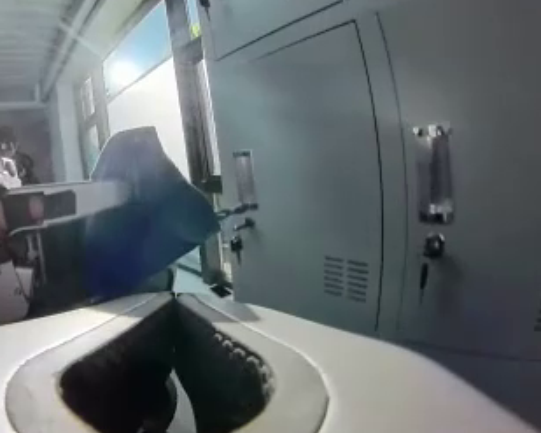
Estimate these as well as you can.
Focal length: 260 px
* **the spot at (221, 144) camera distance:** 486 mm.
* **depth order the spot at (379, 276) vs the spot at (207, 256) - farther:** The spot at (207, 256).
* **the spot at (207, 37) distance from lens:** 432 mm.
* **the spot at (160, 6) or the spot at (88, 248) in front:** The spot at (88, 248).
